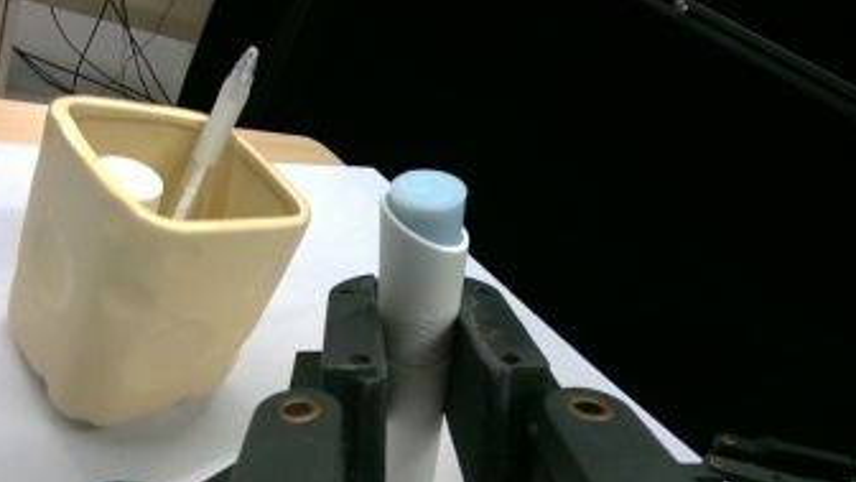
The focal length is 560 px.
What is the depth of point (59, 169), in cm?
18.9
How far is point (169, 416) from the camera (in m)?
0.256
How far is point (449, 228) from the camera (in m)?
0.086
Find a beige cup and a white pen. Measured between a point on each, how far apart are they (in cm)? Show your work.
Beige cup: pixel (143, 289), depth: about 18.3 cm
White pen: pixel (235, 90), depth: about 23.7 cm
Difference across the image: about 8.7 cm
Depth difference = 23.7 - 18.3 = 5.4 cm
Straight-line distance = sqrt(difference across the image^2 + depth difference^2) = sqrt(8.7^2 + 5.4^2) = 10.2 cm
